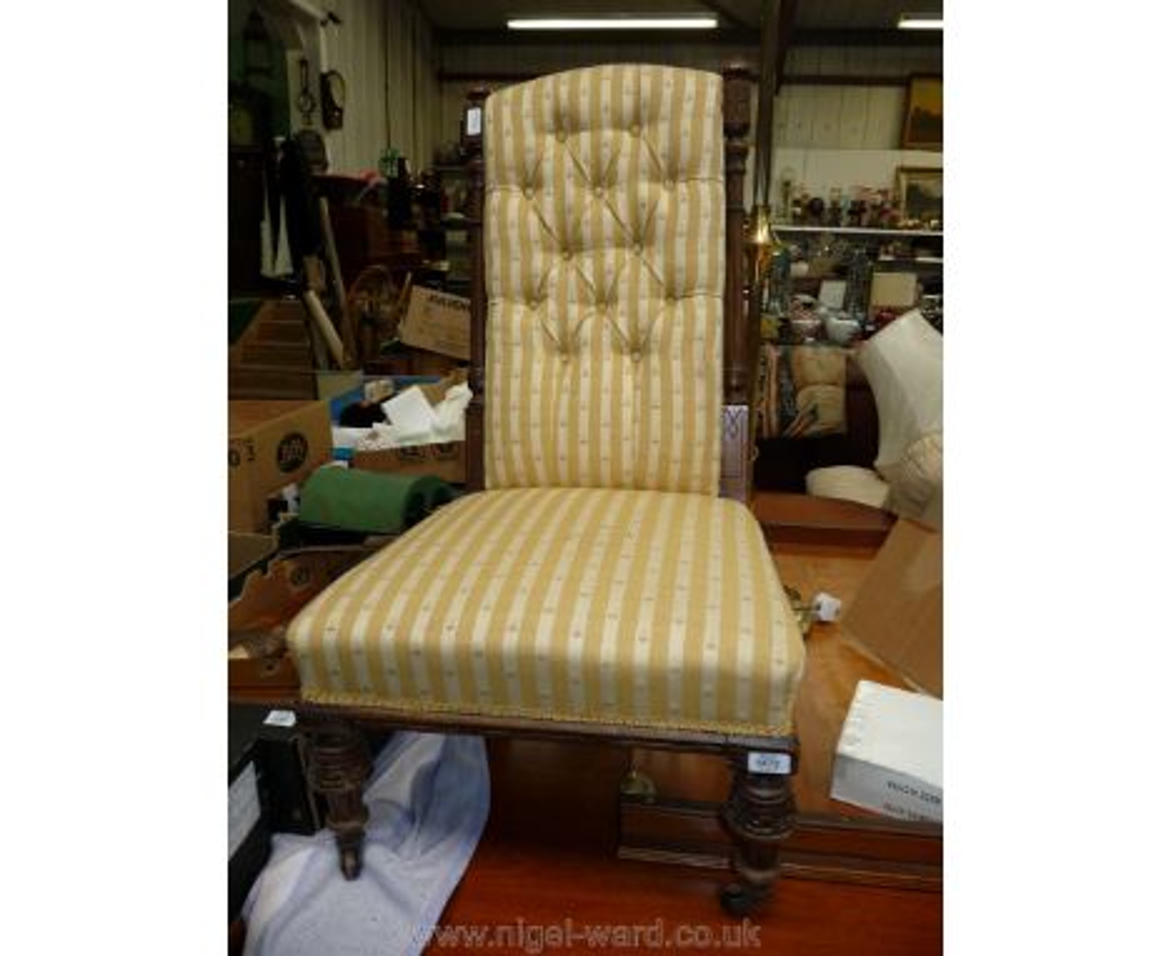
the cardboard box at (x=904, y=606) observed depth	1309 millimeters
the mahogany chair frame at (x=749, y=757) camera depth	772 millimeters
more distant: the chair seat cushion at (x=564, y=614) or the nursing chair at (x=586, y=471)	the nursing chair
the spot at pixel (x=689, y=286) rearward offset from the spot at pixel (x=509, y=676)	274 millimeters
the white box at (x=892, y=754) range from camera	1003 millimeters
